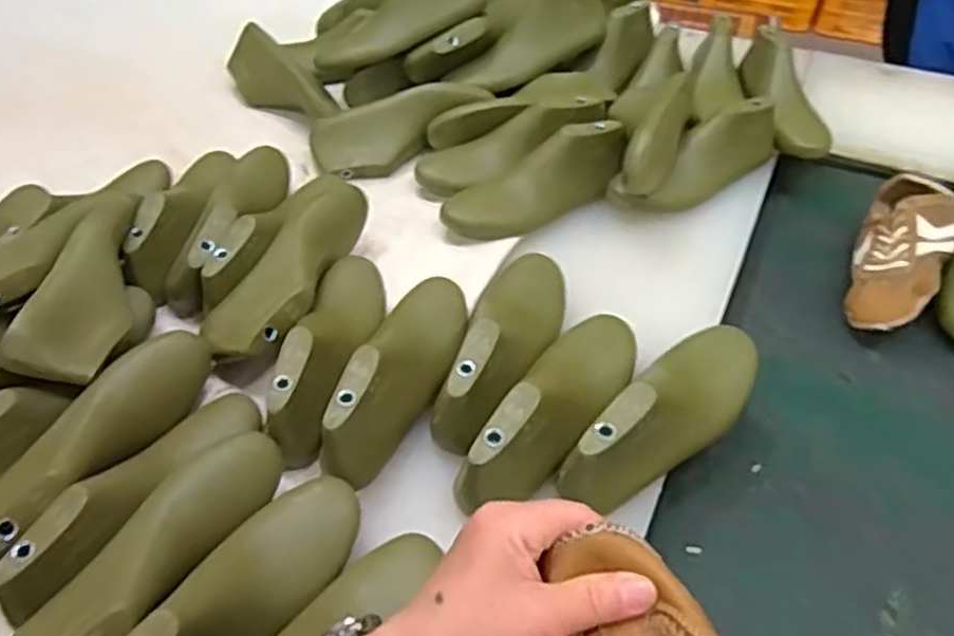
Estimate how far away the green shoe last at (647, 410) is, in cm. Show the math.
Edges: (563, 497), (754, 343)
True size ≈ 21.4 cm
Size in pixels = √((754 - 563)² + (497 - 343)²) = 245 px
Focal length ≈ 770 px
Distance = focal length × true size / size in pixels = 770 × 21.4 / 245 = 67.3 cm
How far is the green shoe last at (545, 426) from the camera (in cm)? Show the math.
Edges: (624, 320), (464, 512)
True size ≈ 22.2 cm
Size in pixels = √((624 - 464)² + (512 - 320)²) = 250 px
Distance = focal length × true size / size in pixels = 770 × 22.2 / 250 = 68.4 cm
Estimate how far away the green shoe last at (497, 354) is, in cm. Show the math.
Edges: (559, 268), (430, 431)
True size ≈ 20.2 cm
Size in pixels = √((559 - 430)² + (431 - 268)²) = 208 px
Distance = focal length × true size / size in pixels = 770 × 20.2 / 208 = 74.8 cm
